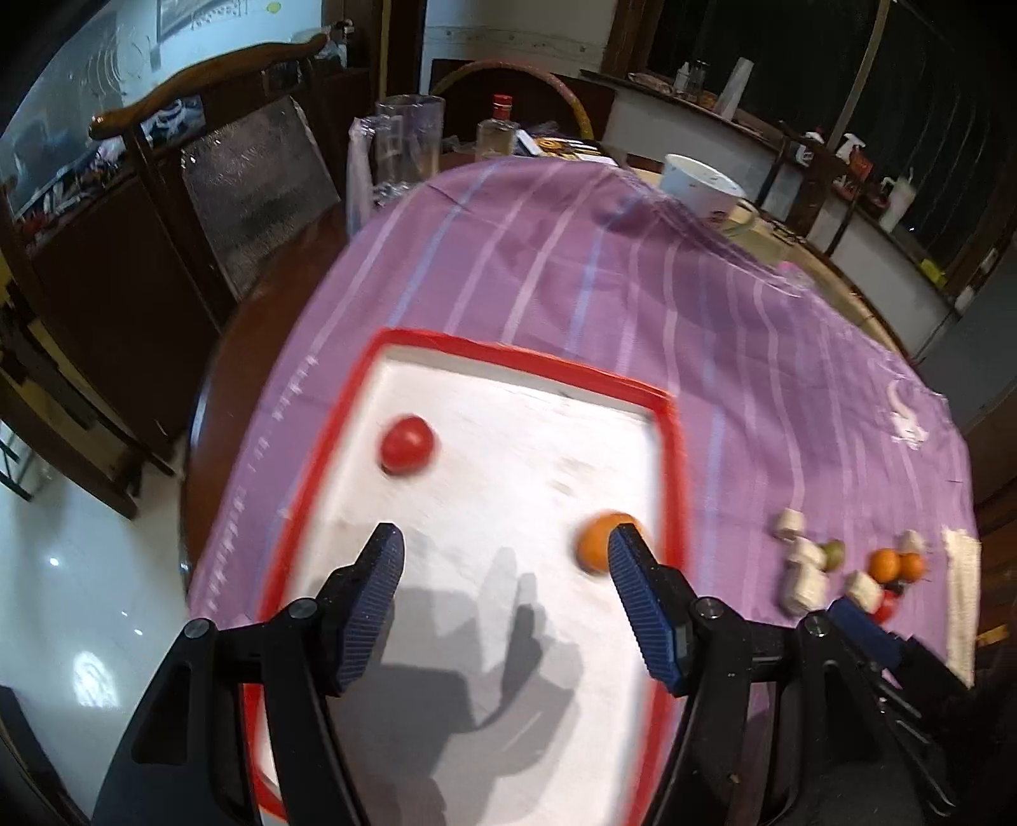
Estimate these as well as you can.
Prompt: In a left-right mirrored copy of the photo, which side of the green fruit at (x=831, y=551) is the bottle at (x=496, y=133) on, right or left?
Response: right

Prompt: Would the bottle at (x=496, y=133) need a longer hook than the green fruit at (x=831, y=551) to pull it in to the camera?
Response: yes

Prompt: Suppose a cable pulls the white mug and the green fruit at (x=831, y=551) toward the lens at the same speed. Does the white mug arrive first?
Response: no

Prompt: If the picture were mirrored horizontally, on which side of the red fruit at (x=407, y=445) would the orange at (x=591, y=551) show up, left or right?
Response: left

Prompt: Suppose this photo were printed on window glass so it reads correctly from indoors. Seen from indoors, is the bottle at (x=496, y=133) to the right or left of the white mug?
Response: left

Prompt: Placing a thin print of this photo face down on a lightbox and looking down through the paper, which side would the white mug appear on: right or left?
Response: left

